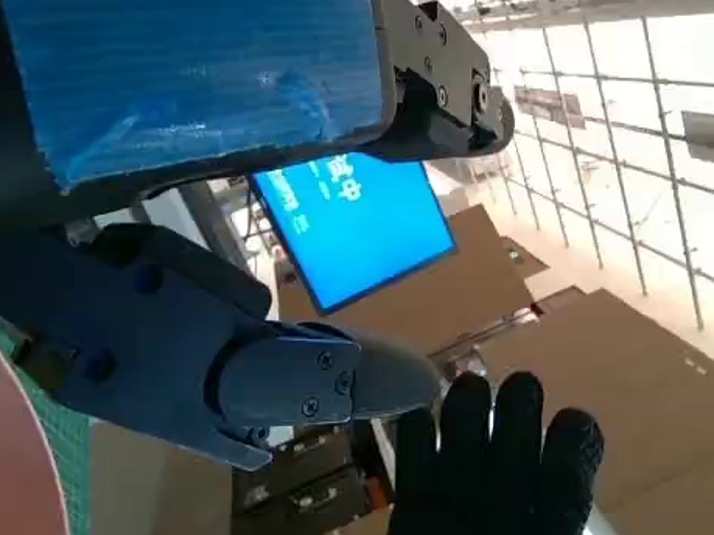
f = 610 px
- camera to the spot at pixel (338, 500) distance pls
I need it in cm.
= 288.7
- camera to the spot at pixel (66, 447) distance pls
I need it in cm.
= 49.2
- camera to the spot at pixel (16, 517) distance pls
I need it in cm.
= 28.4
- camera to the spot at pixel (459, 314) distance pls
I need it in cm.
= 374.5
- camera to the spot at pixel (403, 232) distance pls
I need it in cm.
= 132.5
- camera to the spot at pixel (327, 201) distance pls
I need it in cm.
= 127.5
